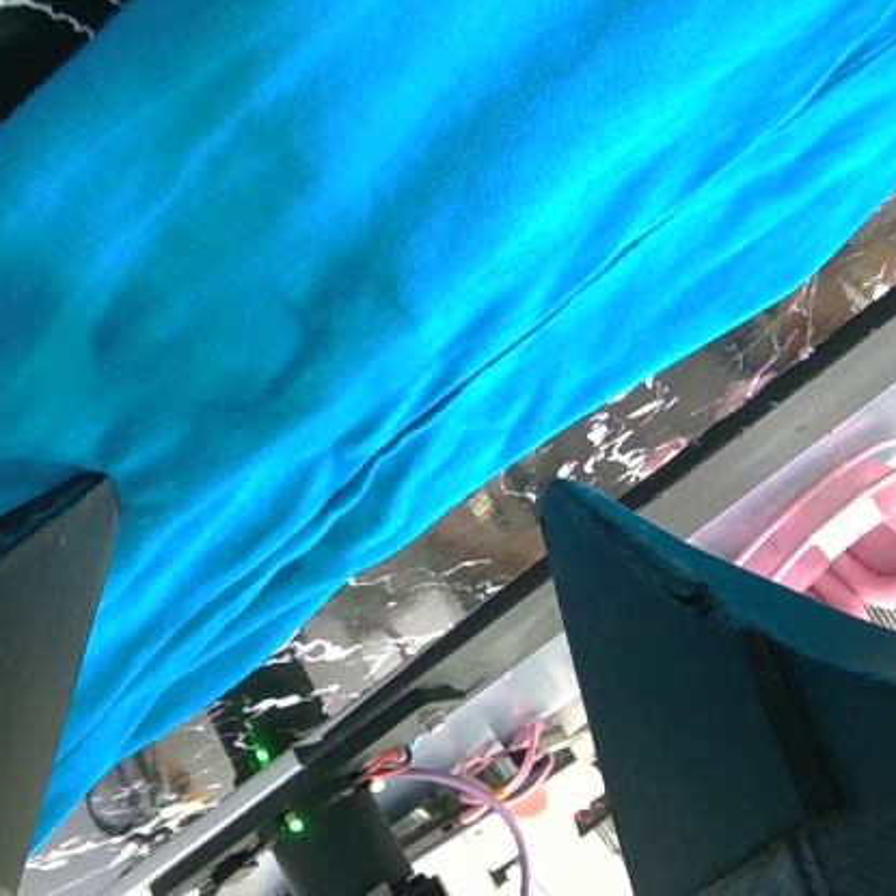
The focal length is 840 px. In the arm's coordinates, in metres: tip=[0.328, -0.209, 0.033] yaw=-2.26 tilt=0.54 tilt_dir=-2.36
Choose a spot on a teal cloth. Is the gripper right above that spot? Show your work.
Teal cloth: at (450, 141)
Where the gripper would land: (289, 448)
Error right in the image ≈ 0.028 m
Error up in the image ≈ 0.057 m
Image right, in the arm's axes = (cos(yaw), sin(yaw)) = (cos(-2.26), sin(-2.26)) = (-0.636, -0.772)
Image up, in the arm's axes = (-sin(yaw), cos(yaw)) = (0.772, -0.636)
Move = error right × image right + error up × image up = 0.028 × (-0.636, -0.772) + 0.057 × (0.772, -0.636) = (0.026, -0.058) m
New position = tip + move = (0.328, -0.209) + (0.026, -0.058) = (0.354, -0.267) m
Length of the move = √(0.026² + (-0.058)²) = 0.064 m
Lined up (within 0.02 m)? 0.064 ≥ 0.02, so no
